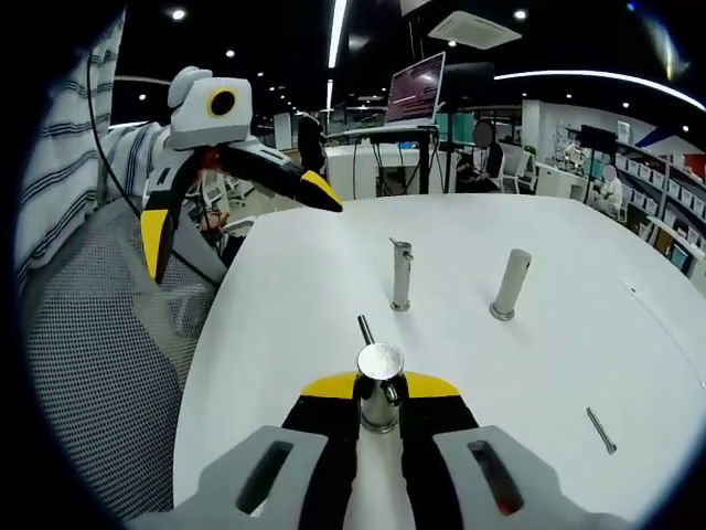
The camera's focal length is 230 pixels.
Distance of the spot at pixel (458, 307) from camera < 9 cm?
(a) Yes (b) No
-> (b) No
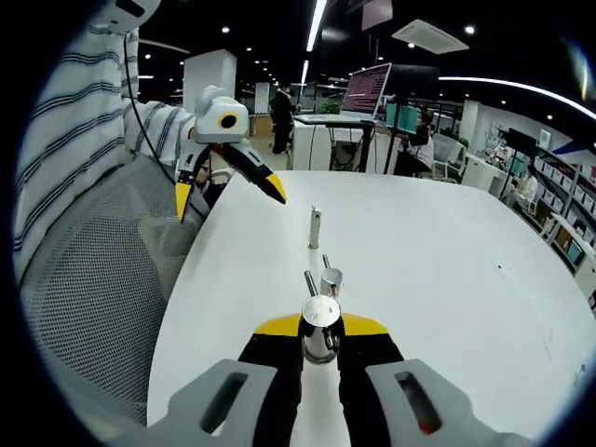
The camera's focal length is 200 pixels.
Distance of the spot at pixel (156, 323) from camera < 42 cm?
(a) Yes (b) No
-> (a) Yes
